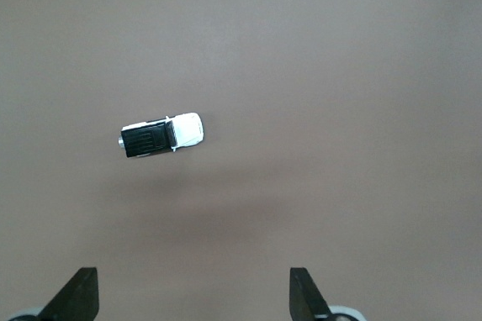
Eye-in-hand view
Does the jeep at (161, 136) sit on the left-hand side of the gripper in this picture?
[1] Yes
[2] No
[1] Yes
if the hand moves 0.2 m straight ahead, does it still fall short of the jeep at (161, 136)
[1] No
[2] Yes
[2] Yes
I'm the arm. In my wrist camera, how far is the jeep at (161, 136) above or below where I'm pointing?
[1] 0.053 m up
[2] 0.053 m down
[1] 0.053 m up
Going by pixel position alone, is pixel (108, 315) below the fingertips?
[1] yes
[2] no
[1] yes
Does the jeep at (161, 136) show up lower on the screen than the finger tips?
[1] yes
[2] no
[2] no
